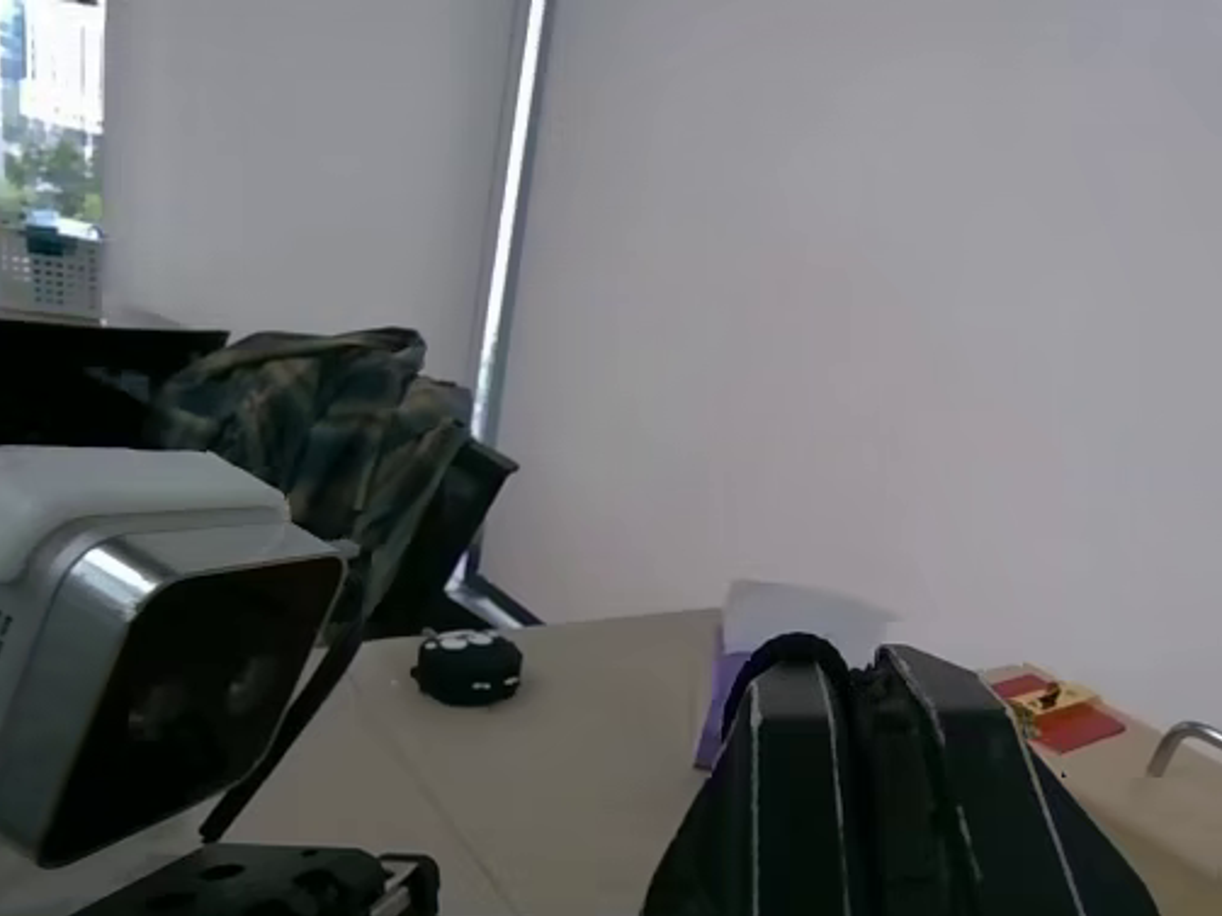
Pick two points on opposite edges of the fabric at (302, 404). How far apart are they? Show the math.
True size ≈ 25.1 cm
Edge pixels: (238, 340), (418, 520)
Apparent size = √((418 − 238)² + (520 − 340)²) = 255 px
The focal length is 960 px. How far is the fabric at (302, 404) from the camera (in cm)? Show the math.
Distance from the camera = focal length × true size / apparent size = 960 × 25.1 / 255 = 94.5 cm
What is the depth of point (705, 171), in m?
1.090
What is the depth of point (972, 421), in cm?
87.5
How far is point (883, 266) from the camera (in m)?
0.932
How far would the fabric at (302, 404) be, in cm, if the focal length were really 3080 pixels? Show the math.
Distance from the camera = focal length × true size / apparent size = 3080 × 25.1 / 255 = 303.2 cm
